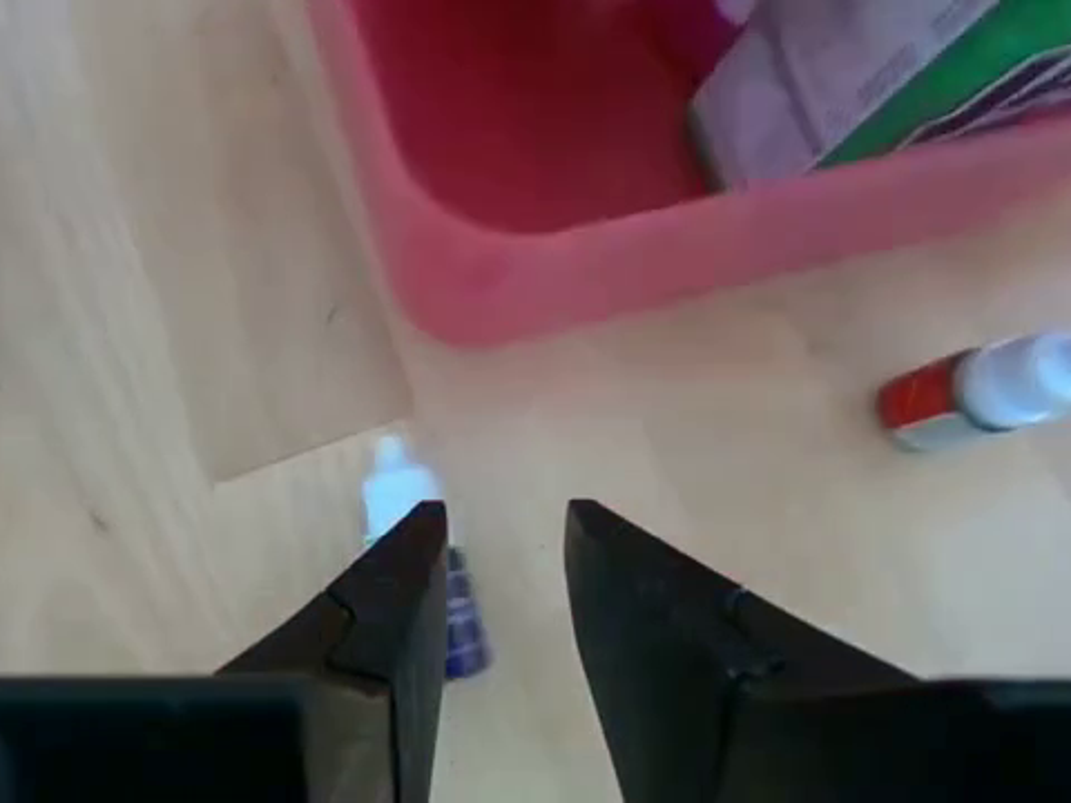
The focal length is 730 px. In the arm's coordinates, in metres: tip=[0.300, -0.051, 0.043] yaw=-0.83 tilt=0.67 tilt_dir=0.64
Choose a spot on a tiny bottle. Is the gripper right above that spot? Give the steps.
Tiny bottle: pixel (400, 487)
Where the gripper would land: (466, 560)
Offset right in the picture ≈ -0.014 m
Offset up in the picture ≈ 0.016 m
Picture right, in the arm's axes = (cos(yaw), sin(yaw)) = (cos(-0.83), sin(-0.83)) = (0.675, -0.738)
Picture up, in the arm's axes = (-sin(yaw), cos(yaw)) = (0.738, 0.675)
Move = offset right × picture right + offset up × picture up = -0.014 × (0.675, -0.738) + 0.016 × (0.738, 0.675) = (0.002, 0.021) m
New position = tip + move = (0.300, -0.051) + (0.002, 0.021) = (0.302, -0.030) m
Distance to move = √(0.002² + 0.021²) = 0.021 m
Lined up (within 0.02 m)? 0.021 ≥ 0.02, so no
